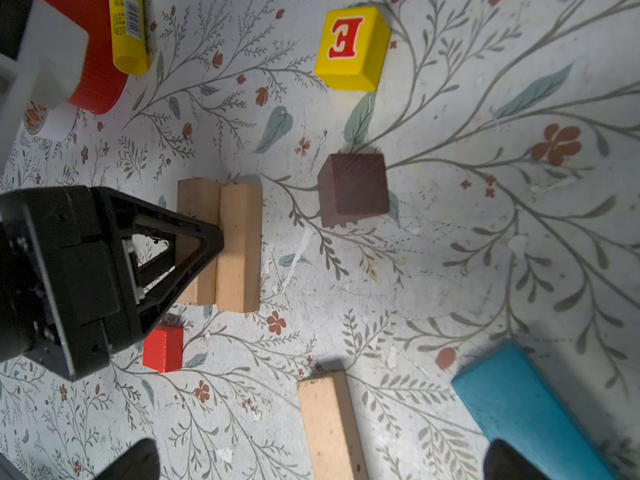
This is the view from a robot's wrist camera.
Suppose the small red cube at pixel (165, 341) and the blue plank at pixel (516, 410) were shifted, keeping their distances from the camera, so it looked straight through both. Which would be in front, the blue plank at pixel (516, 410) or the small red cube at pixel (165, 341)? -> The blue plank.
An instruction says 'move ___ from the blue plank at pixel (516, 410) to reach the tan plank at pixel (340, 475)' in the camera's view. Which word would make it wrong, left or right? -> Right.
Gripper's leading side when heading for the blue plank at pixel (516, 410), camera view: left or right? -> Right.
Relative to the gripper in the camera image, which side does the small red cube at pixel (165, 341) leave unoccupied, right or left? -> Right.
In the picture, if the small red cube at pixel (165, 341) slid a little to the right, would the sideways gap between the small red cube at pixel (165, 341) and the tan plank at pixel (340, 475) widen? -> No.
